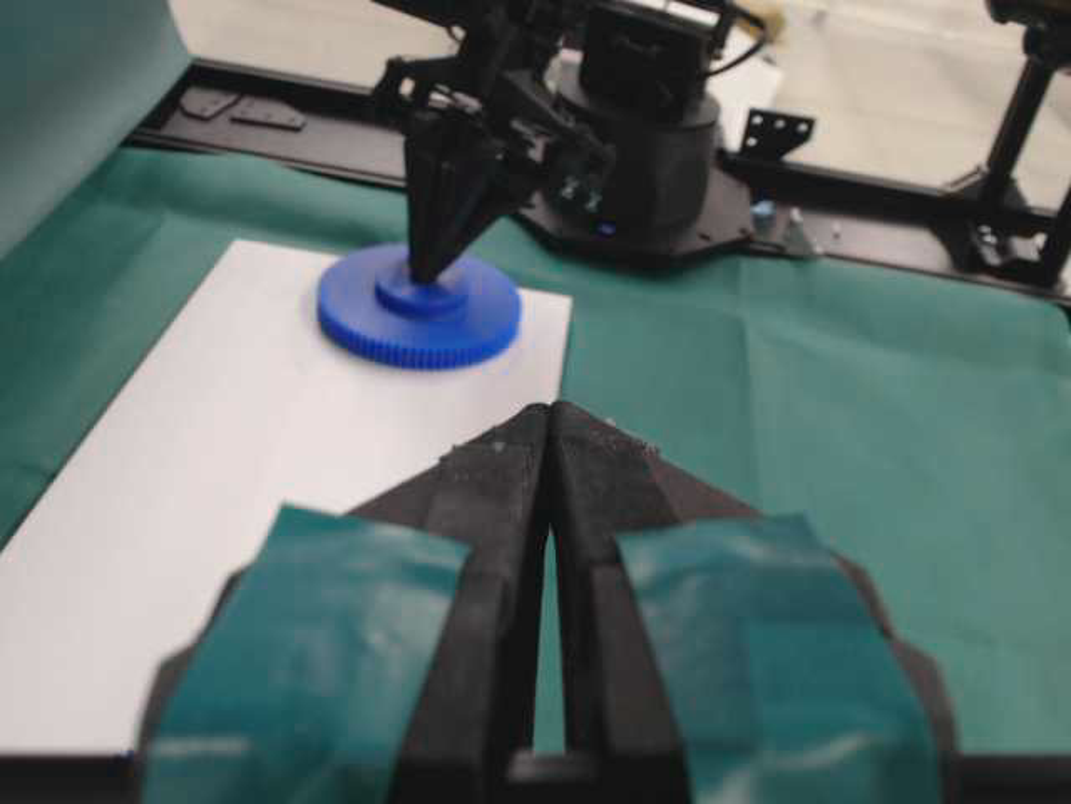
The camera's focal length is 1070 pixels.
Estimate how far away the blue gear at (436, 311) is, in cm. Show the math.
Actual size ≈ 11.6 cm
Opposite edges: (318, 291), (517, 325)
Apparent size = √((517 - 318)² + (325 - 291)²) = 202 px
Depth = focal length × actual size / apparent size = 1070 × 11.6 / 202 = 61.4 cm
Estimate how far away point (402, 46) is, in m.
2.986
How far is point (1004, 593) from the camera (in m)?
0.509
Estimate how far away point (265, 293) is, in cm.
63.0
